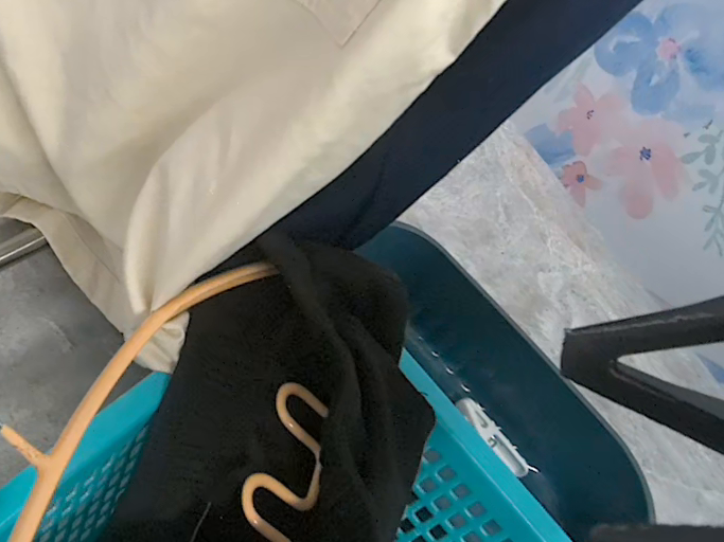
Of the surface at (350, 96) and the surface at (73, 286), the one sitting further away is the surface at (73, 286).
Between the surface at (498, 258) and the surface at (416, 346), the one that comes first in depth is the surface at (416, 346).
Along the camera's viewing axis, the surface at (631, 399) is 0.260 m out.
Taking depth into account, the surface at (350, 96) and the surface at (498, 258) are 0.467 m apart.
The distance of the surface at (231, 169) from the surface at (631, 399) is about 0.152 m.
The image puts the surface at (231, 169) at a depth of 0.290 m.
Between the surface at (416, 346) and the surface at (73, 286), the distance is 0.271 m.
